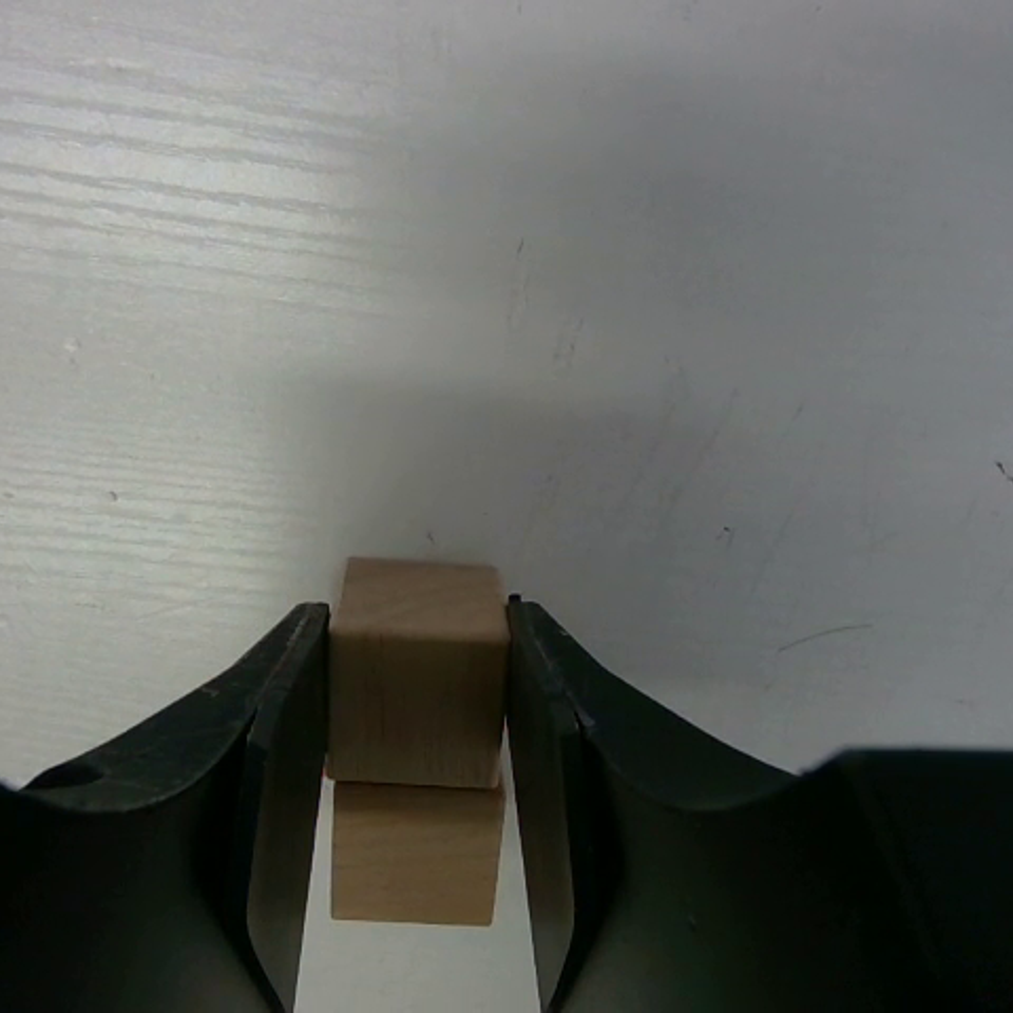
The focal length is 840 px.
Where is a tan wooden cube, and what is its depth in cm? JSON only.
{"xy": [418, 638], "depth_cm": 13.0}
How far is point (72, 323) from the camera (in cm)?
14.4
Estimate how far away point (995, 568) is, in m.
0.160
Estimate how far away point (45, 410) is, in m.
0.149
